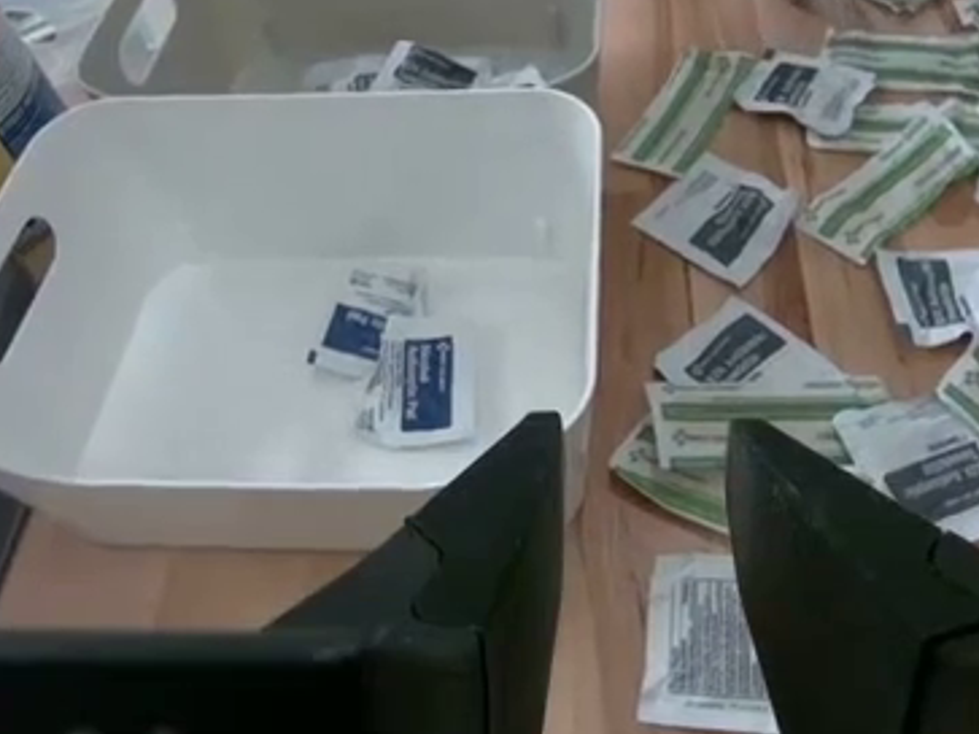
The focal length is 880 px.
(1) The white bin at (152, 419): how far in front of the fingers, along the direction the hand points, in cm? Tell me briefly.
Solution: 18.7 centimeters ahead.
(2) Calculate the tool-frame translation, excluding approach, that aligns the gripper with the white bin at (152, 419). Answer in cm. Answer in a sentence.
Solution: You'd move 16.6 centimeters to the left and 8.7 centimeters down.
